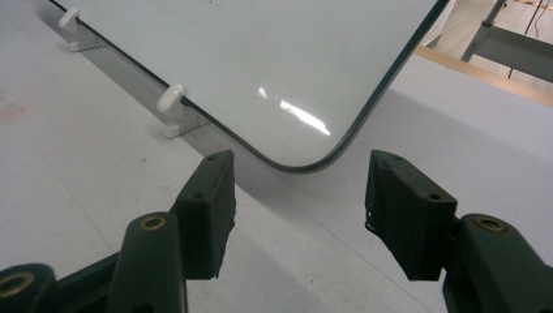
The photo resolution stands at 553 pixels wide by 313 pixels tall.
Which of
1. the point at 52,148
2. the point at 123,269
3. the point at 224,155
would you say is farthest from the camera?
the point at 52,148

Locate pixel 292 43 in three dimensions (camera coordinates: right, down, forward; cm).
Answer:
(1.0, -6.9, 17.3)

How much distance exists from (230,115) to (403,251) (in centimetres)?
13.0

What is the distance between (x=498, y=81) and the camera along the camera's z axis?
38.1cm

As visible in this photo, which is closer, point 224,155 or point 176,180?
point 224,155

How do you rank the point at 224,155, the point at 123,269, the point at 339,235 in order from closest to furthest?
the point at 123,269, the point at 224,155, the point at 339,235

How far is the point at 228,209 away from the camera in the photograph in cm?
8.8

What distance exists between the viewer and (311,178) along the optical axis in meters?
0.195

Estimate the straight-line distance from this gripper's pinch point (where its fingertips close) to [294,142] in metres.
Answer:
0.049

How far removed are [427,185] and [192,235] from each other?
6.3cm

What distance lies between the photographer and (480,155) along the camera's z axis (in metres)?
0.231

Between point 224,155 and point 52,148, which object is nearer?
point 224,155

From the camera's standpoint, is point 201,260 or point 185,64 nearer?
point 201,260

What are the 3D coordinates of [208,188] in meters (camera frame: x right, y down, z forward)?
(-0.018, 0.009, 0.076)

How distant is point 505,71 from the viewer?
62.74 inches

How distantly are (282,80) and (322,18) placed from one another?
0.144 ft

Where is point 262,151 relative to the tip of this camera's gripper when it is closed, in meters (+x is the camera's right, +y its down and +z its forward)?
(-0.017, -0.009, 0.053)

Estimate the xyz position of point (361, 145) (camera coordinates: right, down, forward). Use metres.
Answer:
(0.068, -0.009, 0.225)

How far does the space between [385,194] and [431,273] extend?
24 millimetres

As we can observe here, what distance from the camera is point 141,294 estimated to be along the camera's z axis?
0.049 metres

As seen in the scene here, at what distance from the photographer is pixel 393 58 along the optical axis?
0.488ft

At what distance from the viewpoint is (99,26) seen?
24.9 cm

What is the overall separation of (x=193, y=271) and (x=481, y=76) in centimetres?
45.9

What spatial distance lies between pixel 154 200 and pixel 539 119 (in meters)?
0.356

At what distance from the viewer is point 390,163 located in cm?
8.7

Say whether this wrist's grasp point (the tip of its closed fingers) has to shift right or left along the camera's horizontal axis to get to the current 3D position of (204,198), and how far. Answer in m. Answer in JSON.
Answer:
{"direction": "left", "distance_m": 0.027}

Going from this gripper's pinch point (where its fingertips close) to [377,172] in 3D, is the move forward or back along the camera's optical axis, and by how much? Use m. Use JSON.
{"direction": "back", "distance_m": 0.022}
